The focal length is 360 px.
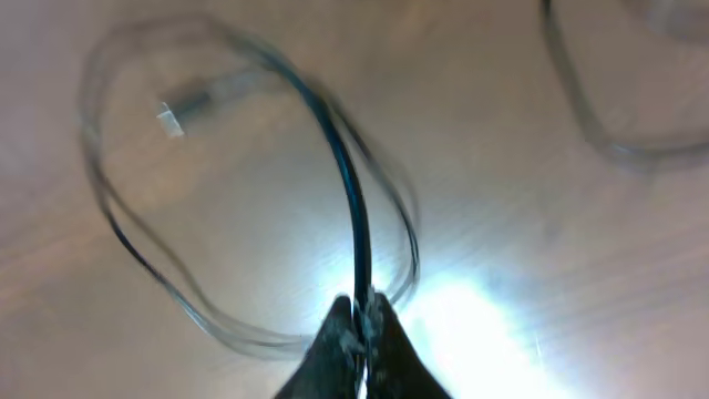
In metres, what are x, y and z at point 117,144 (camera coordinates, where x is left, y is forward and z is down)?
(0.182, 0.278, -0.042)

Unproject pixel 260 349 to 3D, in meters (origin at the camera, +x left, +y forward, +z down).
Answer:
(0.079, 0.313, 0.132)

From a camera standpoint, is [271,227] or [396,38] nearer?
[396,38]

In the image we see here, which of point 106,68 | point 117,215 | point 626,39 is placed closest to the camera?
point 626,39

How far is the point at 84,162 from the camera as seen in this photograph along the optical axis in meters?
0.28

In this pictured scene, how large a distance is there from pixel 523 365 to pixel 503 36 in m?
0.26

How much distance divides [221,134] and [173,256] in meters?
0.11

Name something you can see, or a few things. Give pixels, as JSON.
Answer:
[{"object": "black cable", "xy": [353, 210]}]

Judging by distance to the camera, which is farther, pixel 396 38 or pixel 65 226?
pixel 65 226

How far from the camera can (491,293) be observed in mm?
285

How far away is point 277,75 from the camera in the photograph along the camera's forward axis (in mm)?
256

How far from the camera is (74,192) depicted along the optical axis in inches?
11.41

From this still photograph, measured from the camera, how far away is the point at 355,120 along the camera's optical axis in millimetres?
260

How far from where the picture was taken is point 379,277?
0.29 meters

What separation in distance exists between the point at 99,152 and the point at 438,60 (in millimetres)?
267

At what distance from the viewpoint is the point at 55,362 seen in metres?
0.33

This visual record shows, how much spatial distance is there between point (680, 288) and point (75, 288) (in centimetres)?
49.6

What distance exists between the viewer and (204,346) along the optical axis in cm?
31.6
